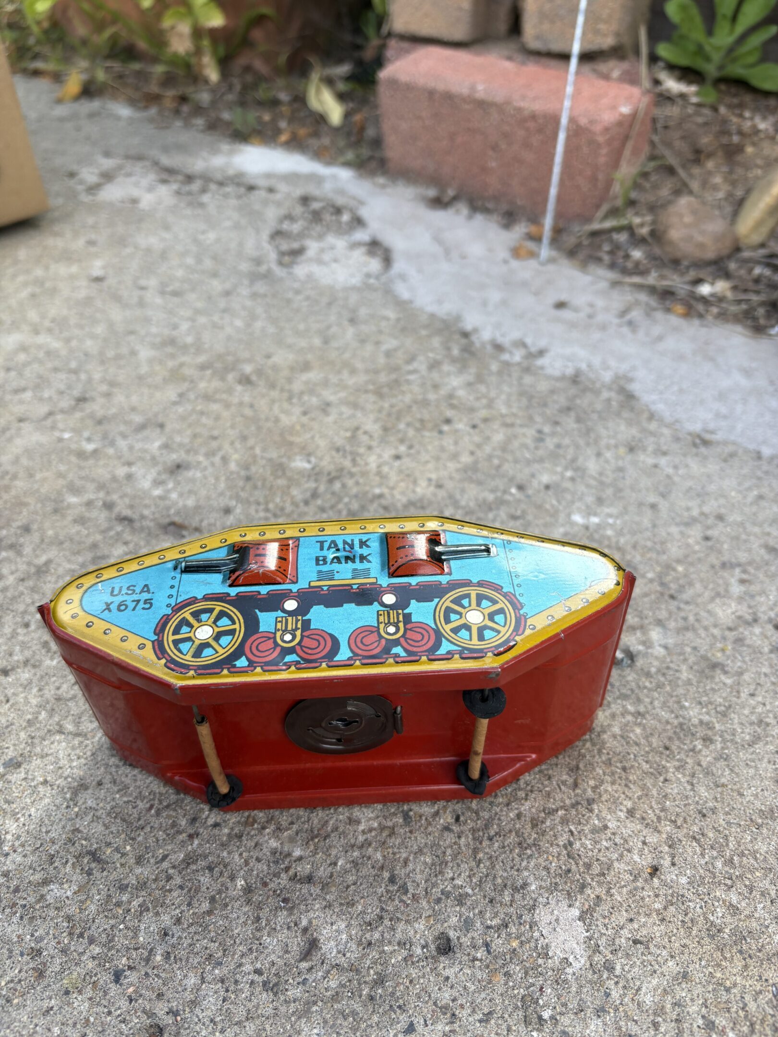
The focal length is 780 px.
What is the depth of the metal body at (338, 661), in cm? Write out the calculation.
Endpoints: (44, 623), (632, 589)
True size ≈ 16.7 cm
Size in pixels = √((632 − 44)² + (623 − 589)²) = 589 px
Depth = focal length × true size / size in pixels = 780 × 16.7 / 589 = 22.1 cm
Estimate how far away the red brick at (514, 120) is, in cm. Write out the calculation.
Endpoints: (379, 120), (648, 143)
True size ≈ 21.3 cm
Size in pixels = √((648 − 379)² + (143 − 120)²) = 270 px
Depth = focal length × true size / size in pixels = 780 × 21.3 / 270 = 61.5 cm
